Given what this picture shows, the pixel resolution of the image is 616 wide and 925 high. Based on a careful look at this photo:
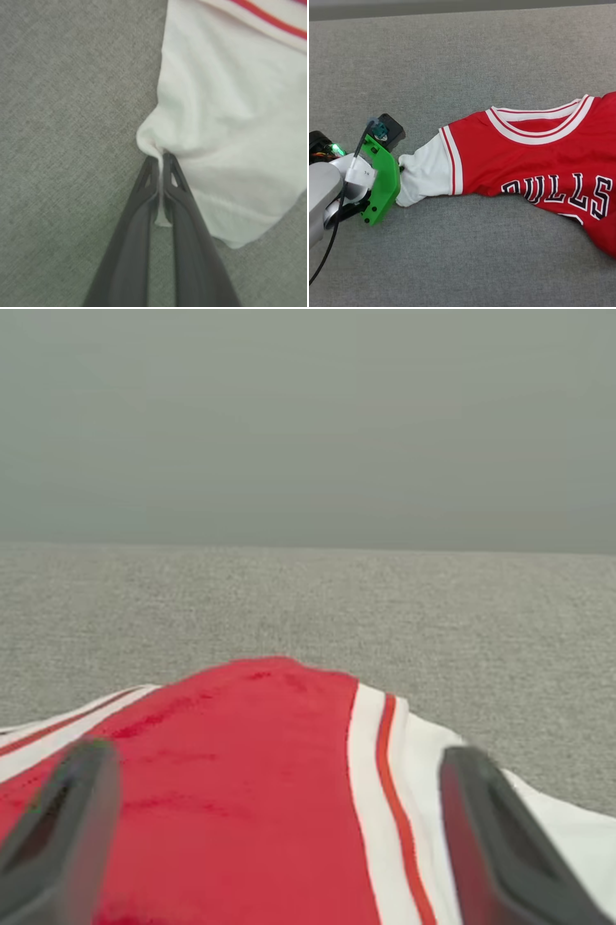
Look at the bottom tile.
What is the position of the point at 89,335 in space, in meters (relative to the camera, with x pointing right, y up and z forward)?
(-0.148, 0.188, 0.549)

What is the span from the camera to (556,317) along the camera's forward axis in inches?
21.33

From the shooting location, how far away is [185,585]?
14.11 inches

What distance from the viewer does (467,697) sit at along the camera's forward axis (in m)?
0.288

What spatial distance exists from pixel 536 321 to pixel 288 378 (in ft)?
0.533

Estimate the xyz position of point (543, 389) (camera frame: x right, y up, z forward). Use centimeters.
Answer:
(15.5, 15.0, 56.5)

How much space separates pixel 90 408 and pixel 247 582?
0.278m

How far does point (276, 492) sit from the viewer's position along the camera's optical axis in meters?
0.606

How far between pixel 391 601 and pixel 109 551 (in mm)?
142

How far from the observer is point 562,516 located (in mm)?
615

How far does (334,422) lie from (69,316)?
19.1 cm

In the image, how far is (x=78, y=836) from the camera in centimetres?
8.6

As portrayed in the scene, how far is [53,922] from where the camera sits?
0.077 m

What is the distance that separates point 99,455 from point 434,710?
1.308ft

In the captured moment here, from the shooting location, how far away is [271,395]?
22.37 inches

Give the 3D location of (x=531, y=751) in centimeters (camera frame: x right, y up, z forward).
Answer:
(7.2, -4.4, 26.5)

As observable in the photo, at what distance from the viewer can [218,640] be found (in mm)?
310
